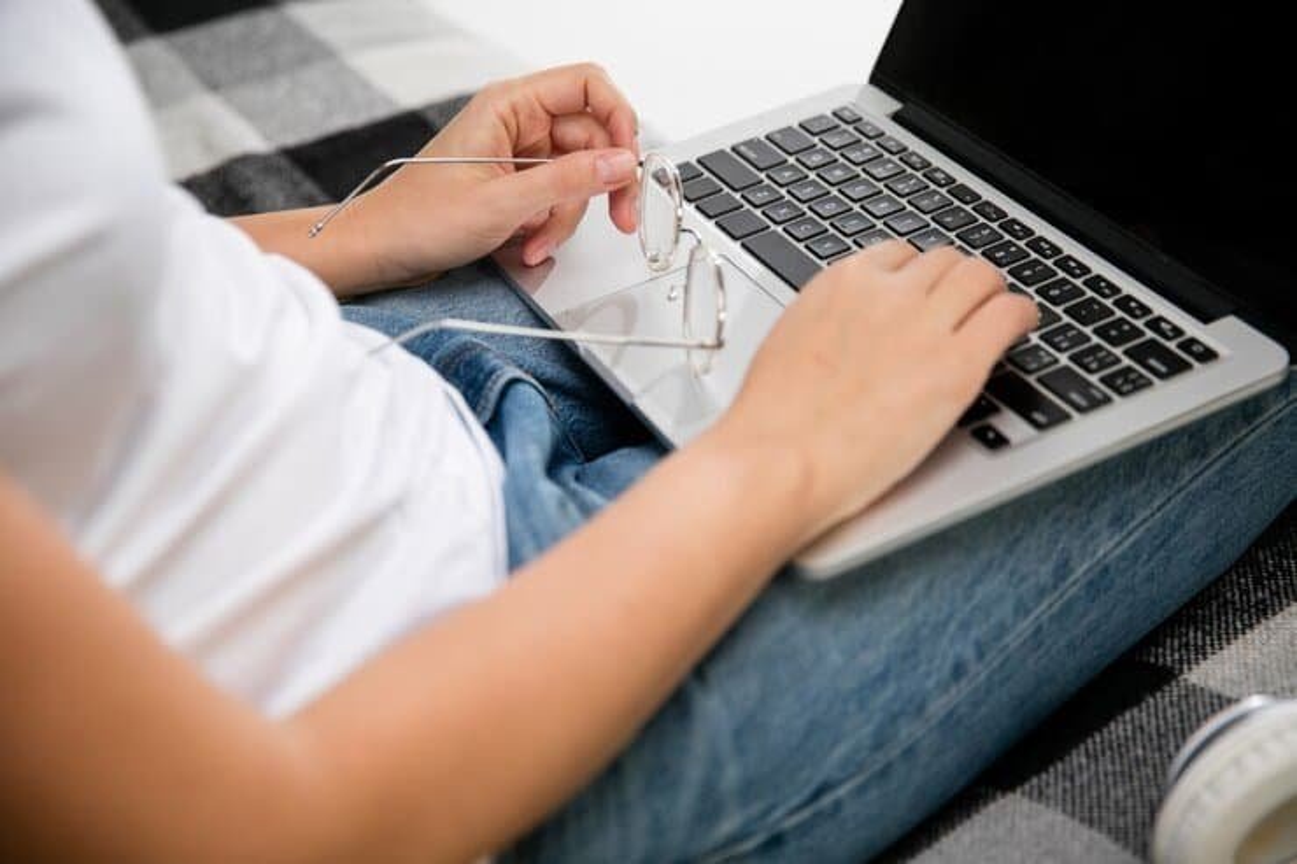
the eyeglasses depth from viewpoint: 81 centimeters
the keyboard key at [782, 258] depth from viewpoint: 81 centimeters
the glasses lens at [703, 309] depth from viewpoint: 78 centimeters
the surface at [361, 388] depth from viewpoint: 67 centimeters
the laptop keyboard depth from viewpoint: 83 centimeters
